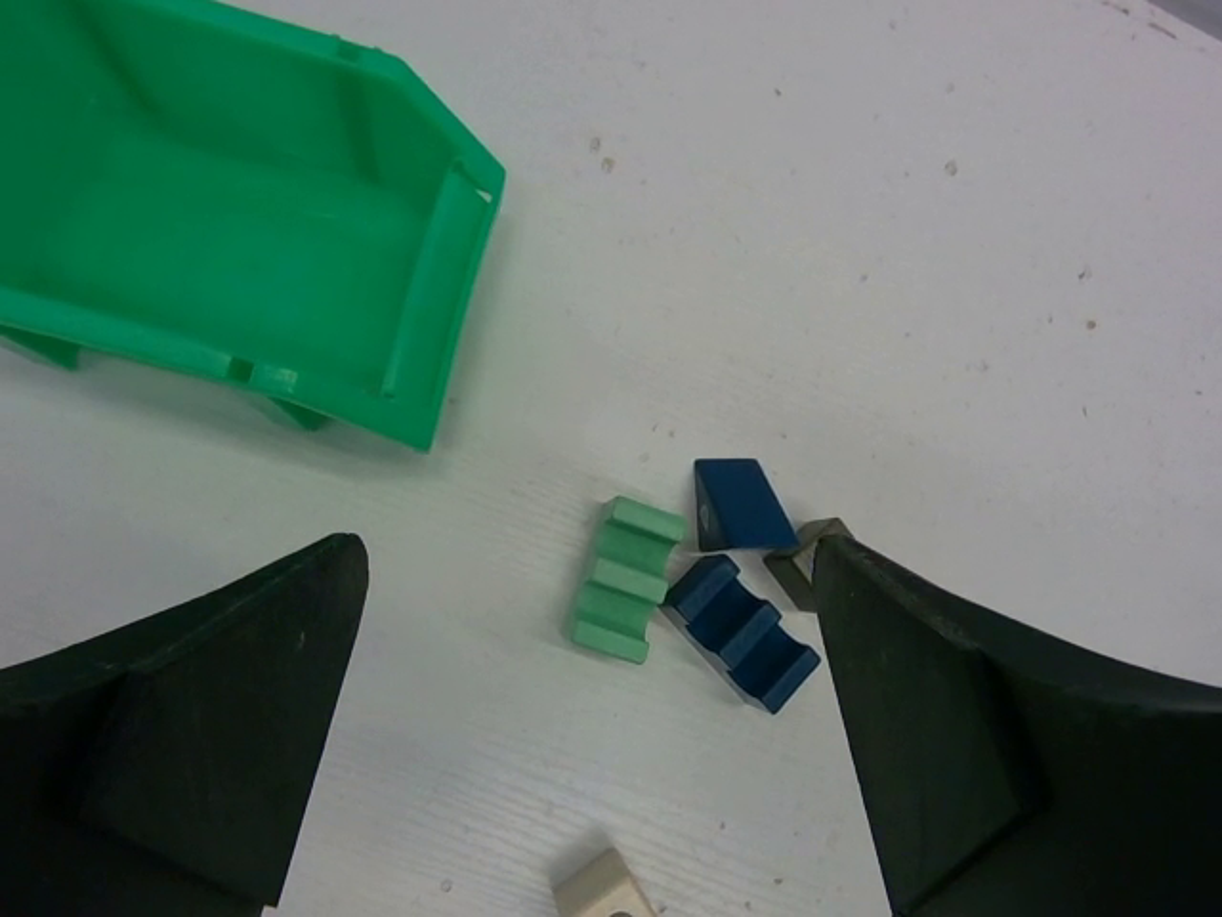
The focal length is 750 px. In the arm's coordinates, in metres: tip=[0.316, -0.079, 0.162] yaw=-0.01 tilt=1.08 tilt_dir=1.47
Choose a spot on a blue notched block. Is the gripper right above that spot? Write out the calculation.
Blue notched block: at (741, 631)
Going straight down, the gripper lands at: (525, 613)
Offset right in the picture ≈ 0.082 m
Offset up in the picture ≈ -0.007 m
Picture right, in the arm's axes = (cos(yaw), sin(yaw)) = (cos(-0.01), sin(-0.01)) = (1.000, -0.010)
Picture up, in the arm's axes = (-sin(yaw), cos(yaw)) = (0.010, 1.000)
Move = offset right * picture right + offset up * picture up = 0.082 * (1.000, -0.010) + (-0.007) * (0.010, 1.000) = (0.082, -0.008) m
New position = tip + move = (0.316, -0.079) + (0.082, -0.008) = (0.398, -0.087) m
Distance to move = sqrt(0.082^2 + (-0.008)^2) = 0.082 m
Lined up (within 0.02 m)? 0.082 >= 0.02, so no
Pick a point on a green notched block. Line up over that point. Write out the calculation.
Green notched block: at (623, 577)
Going straight down, the gripper lands at: (525, 613)
Offset right in the picture ≈ 0.034 m
Offset up in the picture ≈ 0.013 m
Picture right, in the arm's axes = (cos(yaw), sin(yaw)) = (cos(-0.01), sin(-0.01)) = (1.000, -0.010)
Picture up, in the arm's axes = (-sin(yaw), cos(yaw)) = (0.010, 1.000)
Move = offset right * picture right + offset up * picture up = 0.034 * (1.000, -0.010) + 0.013 * (0.010, 1.000) = (0.034, 0.013) m
New position = tip + move = (0.316, -0.079) + (0.034, 0.013) = (0.350, -0.066) m
Distance to move = sqrt(0.034^2 + 0.013^2) = 0.036 m
Lined up before moving (within 0.02 m)? 0.036 >= 0.02, so no
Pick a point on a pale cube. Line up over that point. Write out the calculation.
Pale cube: at (606, 889)
Going straight down, the gripper lands at: (525, 613)
Offset right in the picture ≈ 0.030 m
Offset up in the picture ≈ -0.100 m
Picture right, in the arm's axes = (cos(yaw), sin(yaw)) = (cos(-0.01), sin(-0.01)) = (1.000, -0.010)
Picture up, in the arm's axes = (-sin(yaw), cos(yaw)) = (0.010, 1.000)
Move = offset right * picture right + offset up * picture up = 0.030 * (1.000, -0.010) + (-0.100) * (0.010, 1.000) = (0.029, -0.100) m
New position = tip + move = (0.316, -0.079) + (0.029, -0.100) = (0.345, -0.179) m
Distance to move = sqrt(0.029^2 + (-0.100)^2) = 0.104 m
Lined up before moving (within 0.02 m)? 0.104 >= 0.02, so no
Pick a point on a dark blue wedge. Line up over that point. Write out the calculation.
Dark blue wedge: at (741, 503)
Going straight down, the gripper lands at: (525, 613)
Offset right in the picture ≈ 0.085 m
Offset up in the picture ≈ 0.045 m
Picture right, in the arm's axes = (cos(yaw), sin(yaw)) = (cos(-0.01), sin(-0.01)) = (1.000, -0.010)
Picture up, in the arm's axes = (-sin(yaw), cos(yaw)) = (0.010, 1.000)
Move = offset right * picture right + offset up * picture up = 0.085 * (1.000, -0.010) + 0.045 * (0.010, 1.000) = (0.085, 0.044) m
New position = tip + move = (0.316, -0.079) + (0.085, 0.044) = (0.401, -0.035) m
Distance to move = sqrt(0.085^2 + 0.044^2) = 0.096 m
Lined up before moving (within 0.02 m)? 0.096 >= 0.02, so no
